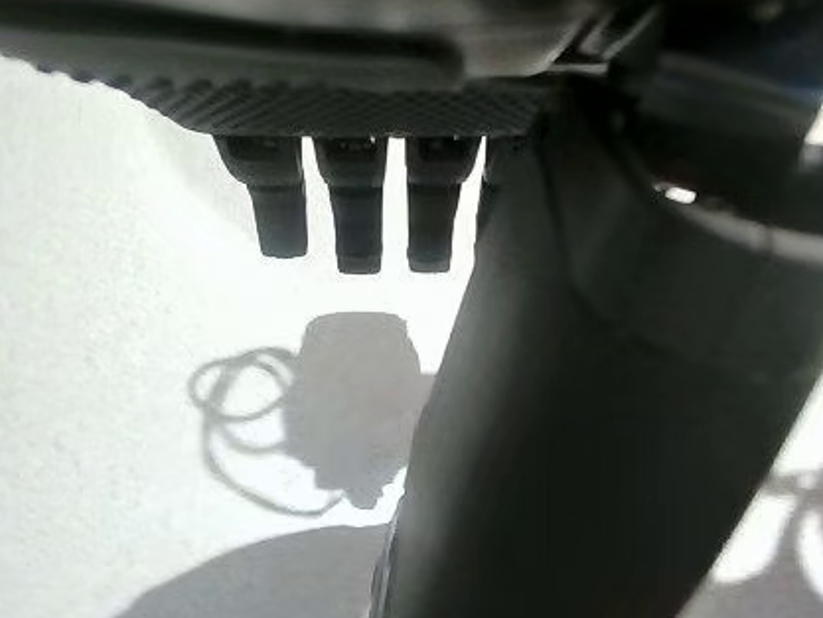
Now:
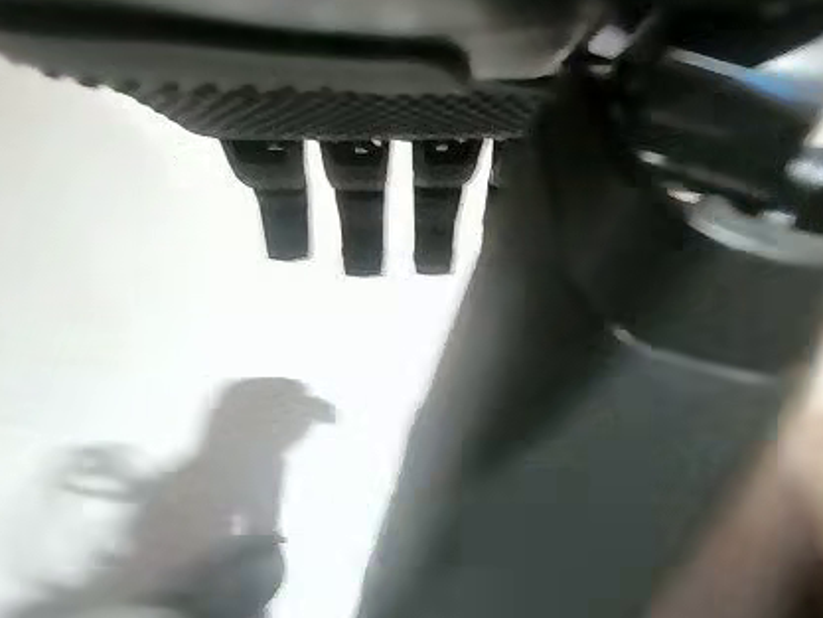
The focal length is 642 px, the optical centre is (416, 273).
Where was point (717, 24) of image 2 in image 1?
on the gripper
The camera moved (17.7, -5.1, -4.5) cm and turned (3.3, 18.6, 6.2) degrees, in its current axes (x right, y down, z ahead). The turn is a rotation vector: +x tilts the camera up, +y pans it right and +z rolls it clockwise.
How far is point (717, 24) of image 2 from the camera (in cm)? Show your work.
Match in image 1: it moves with the camera, so can't triangulate
Depth ≈ 5.0 cm
